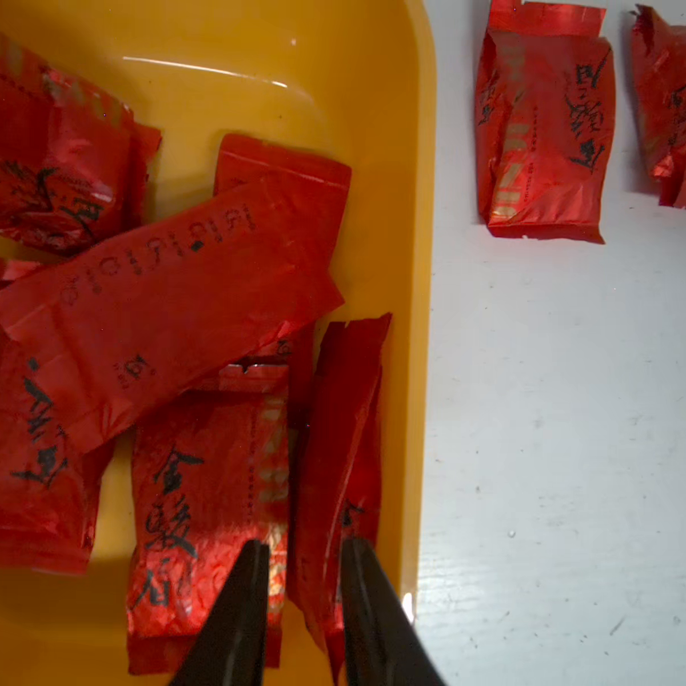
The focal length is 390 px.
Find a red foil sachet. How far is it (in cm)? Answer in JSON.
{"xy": [545, 91], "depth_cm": 17.0}
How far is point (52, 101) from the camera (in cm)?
12.7
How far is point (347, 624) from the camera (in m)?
0.085
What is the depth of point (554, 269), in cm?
18.5
